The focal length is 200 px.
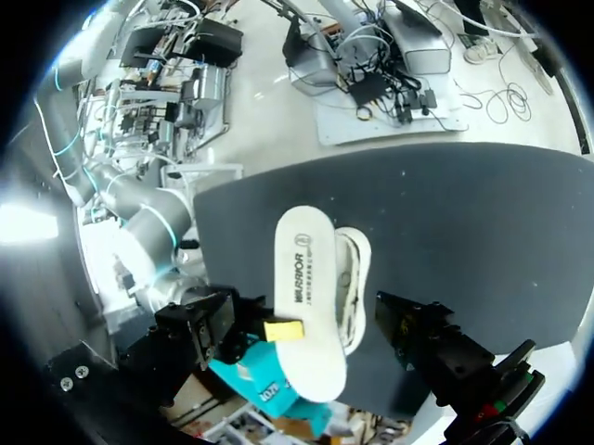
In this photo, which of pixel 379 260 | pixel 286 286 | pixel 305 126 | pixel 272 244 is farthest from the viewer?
pixel 305 126

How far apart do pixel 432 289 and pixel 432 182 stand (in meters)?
0.16

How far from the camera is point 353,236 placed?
0.925 ft

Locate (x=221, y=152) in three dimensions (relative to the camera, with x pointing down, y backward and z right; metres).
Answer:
(-0.726, -1.680, -0.781)

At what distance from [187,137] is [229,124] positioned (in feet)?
2.81

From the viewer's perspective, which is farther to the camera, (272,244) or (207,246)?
(207,246)

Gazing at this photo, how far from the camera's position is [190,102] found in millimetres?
1349

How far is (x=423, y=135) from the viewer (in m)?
0.74

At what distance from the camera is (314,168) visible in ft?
1.09

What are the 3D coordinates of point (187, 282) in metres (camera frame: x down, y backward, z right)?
(0.088, -0.268, -0.184)

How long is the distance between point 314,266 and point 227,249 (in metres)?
0.44

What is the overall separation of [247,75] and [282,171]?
64.51 inches

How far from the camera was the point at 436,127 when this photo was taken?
2.114ft

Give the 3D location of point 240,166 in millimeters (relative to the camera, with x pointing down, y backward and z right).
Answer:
(-512, -1528, -514)

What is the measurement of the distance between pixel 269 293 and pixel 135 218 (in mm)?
357

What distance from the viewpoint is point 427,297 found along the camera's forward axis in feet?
0.83

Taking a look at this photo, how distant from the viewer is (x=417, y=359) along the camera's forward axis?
0.06 meters

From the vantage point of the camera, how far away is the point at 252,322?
19.2 centimetres

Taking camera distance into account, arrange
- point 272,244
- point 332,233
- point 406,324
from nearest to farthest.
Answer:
point 406,324 < point 332,233 < point 272,244

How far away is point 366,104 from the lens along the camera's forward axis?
81.0cm

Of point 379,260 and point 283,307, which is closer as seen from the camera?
point 283,307

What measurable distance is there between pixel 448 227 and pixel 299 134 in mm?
1137

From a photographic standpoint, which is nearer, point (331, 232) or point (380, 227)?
point (331, 232)
